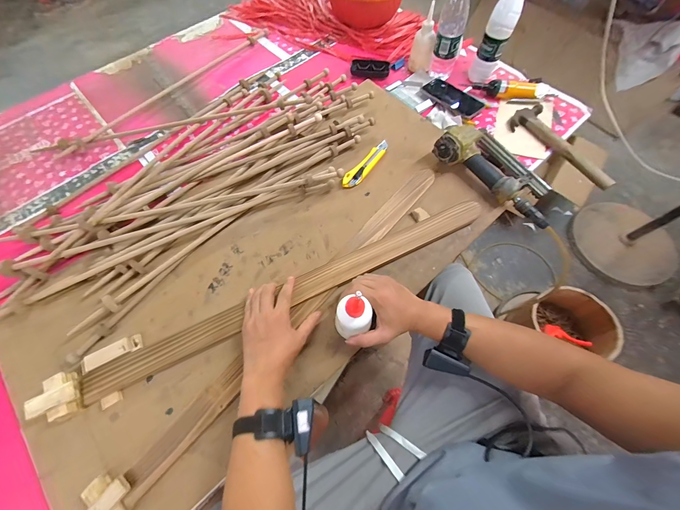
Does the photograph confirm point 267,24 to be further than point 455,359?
Yes

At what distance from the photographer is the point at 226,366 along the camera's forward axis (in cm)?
48.9

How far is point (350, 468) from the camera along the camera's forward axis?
0.478m

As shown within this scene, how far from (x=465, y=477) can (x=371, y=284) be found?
282 millimetres

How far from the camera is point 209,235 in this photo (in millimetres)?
587

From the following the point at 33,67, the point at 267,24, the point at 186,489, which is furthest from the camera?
the point at 33,67

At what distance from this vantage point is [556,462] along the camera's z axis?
32.6cm

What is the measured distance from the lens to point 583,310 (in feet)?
2.620

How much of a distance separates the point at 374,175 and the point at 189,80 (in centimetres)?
57.2

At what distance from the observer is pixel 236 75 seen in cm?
81.7

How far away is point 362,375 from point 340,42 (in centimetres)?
108.9

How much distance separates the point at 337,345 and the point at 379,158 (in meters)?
0.421

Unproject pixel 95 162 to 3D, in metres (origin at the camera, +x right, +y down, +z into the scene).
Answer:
(-0.589, -0.223, 0.692)

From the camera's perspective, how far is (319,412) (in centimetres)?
88.4

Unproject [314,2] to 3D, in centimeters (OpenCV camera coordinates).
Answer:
(-7.9, -78.6, 89.2)

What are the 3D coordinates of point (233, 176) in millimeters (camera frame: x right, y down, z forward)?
(-242, -177, 651)

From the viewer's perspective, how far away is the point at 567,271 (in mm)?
1137

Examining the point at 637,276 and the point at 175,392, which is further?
the point at 637,276

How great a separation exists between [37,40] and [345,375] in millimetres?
2711

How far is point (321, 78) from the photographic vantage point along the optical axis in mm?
770

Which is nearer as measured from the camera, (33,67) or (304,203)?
(304,203)

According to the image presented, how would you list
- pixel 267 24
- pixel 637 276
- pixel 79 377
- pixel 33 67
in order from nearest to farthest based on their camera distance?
pixel 79 377 → pixel 267 24 → pixel 637 276 → pixel 33 67

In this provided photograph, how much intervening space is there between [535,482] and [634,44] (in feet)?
5.729
